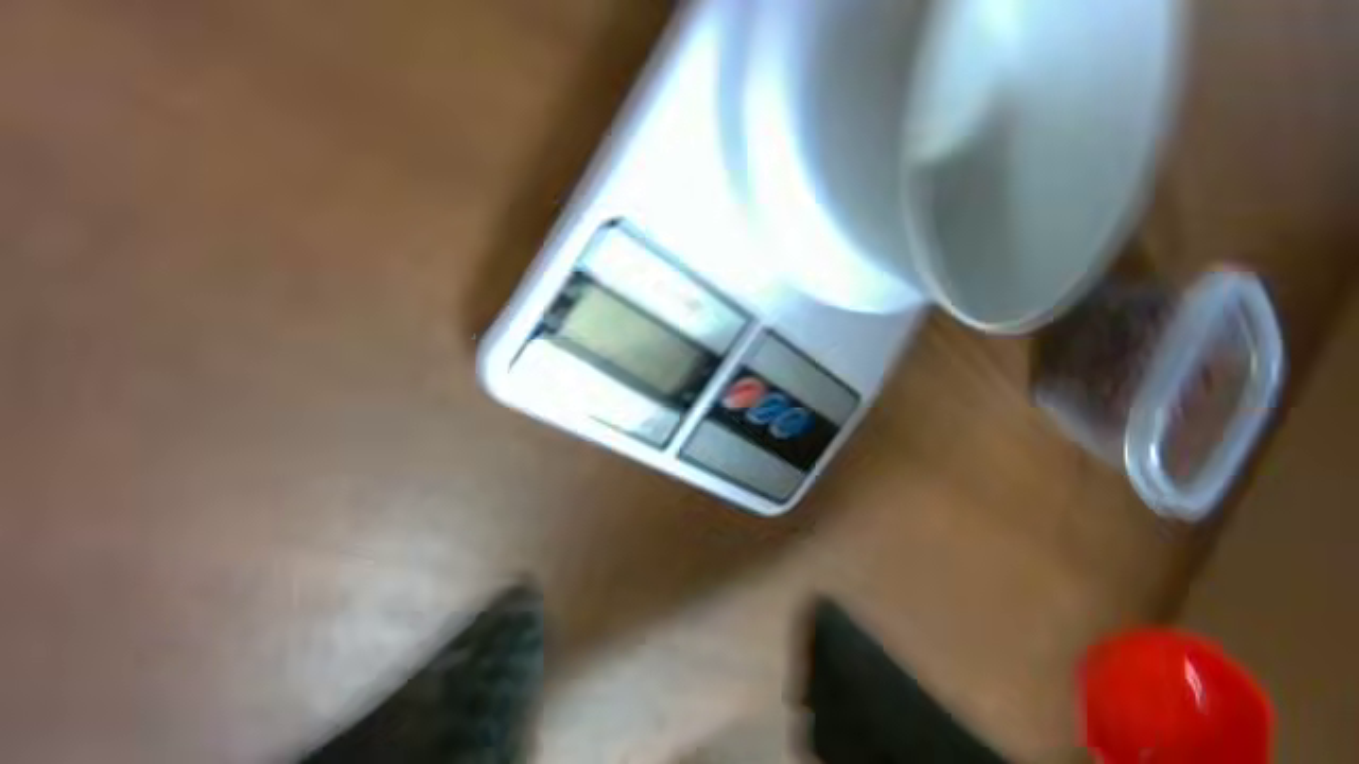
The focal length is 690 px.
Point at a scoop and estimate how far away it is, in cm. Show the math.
Pixel: (1168, 697)
Edges: (1079, 696), (1266, 696)
Apparent size = 1266 - 1079 = 187 px
True size ~ 6.1 cm
Distance from the camera = focal length * true size / apparent size = 690 * 6.1 / 187 = 22.5 cm
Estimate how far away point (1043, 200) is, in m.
0.238
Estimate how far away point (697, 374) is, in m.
0.233
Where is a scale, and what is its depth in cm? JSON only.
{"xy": [701, 319], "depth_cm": 22.4}
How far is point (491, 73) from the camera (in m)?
0.184
